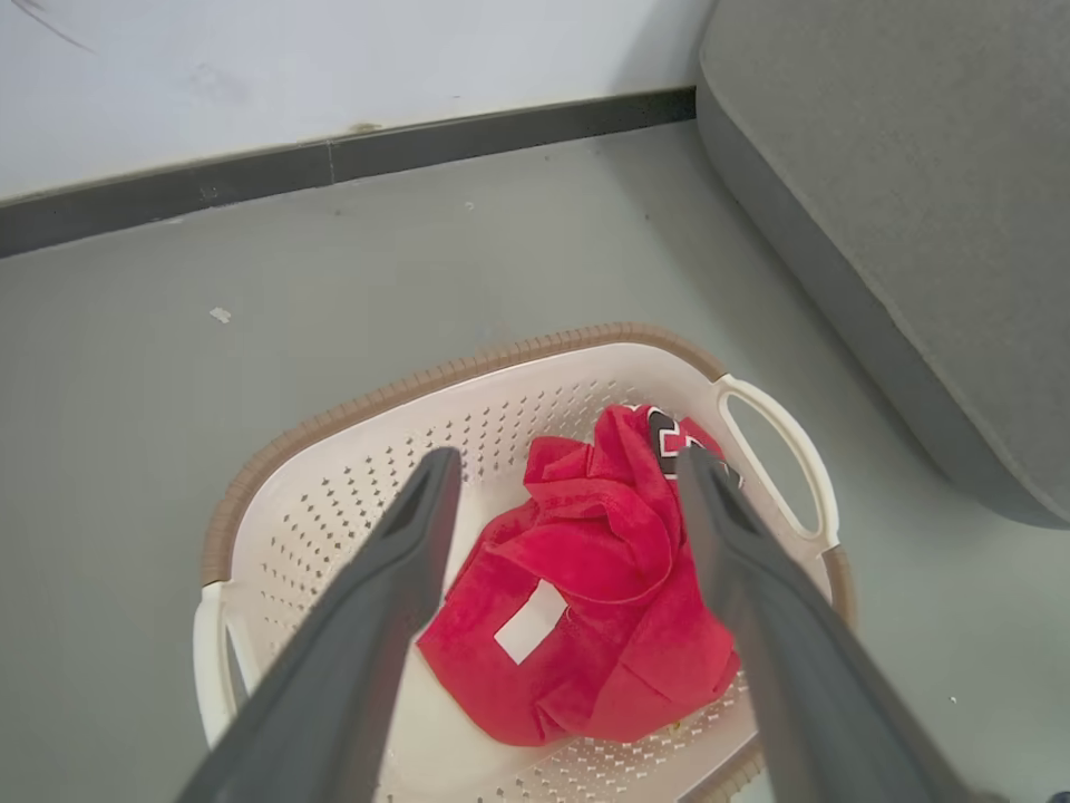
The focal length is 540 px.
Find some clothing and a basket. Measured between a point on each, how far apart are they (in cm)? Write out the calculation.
Clothing: pixel (633, 661), depth ~ 28.6 cm
Basket: pixel (505, 397), depth ~ 31.6 cm
Difference in the image plane ~ 15.7 cm
Depth difference = 31.6 - 28.6 = 3.0 cm
Total distance = sqrt(difference in the image plane**2 + depth difference**2) = sqrt(15.7**2 + 3.0**2) = 16.0 cm
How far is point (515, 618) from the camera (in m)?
0.351
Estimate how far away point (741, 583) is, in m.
0.077
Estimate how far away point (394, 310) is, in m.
0.461
